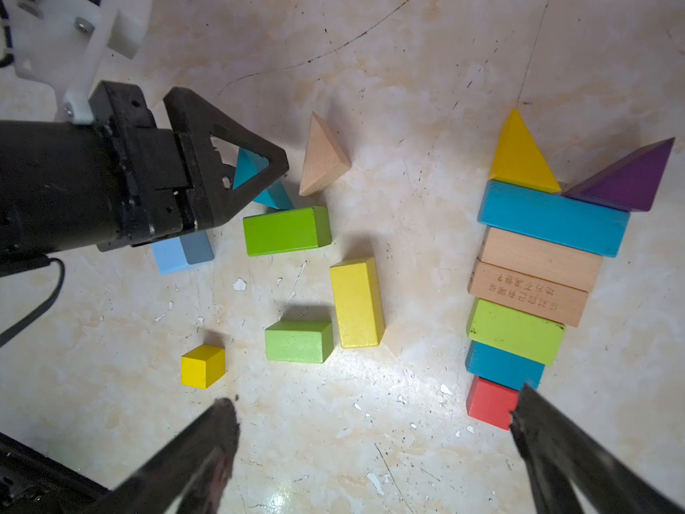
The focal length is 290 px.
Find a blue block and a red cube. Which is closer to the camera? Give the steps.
Blue block: pixel (581, 225), depth ≈ 19.4 cm
Red cube: pixel (490, 400), depth ≈ 21.6 cm
Depths: 19.4 < 21.6
Closer to the camera: blue block
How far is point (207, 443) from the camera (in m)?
0.081
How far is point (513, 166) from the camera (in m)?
0.186
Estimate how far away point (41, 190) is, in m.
0.120
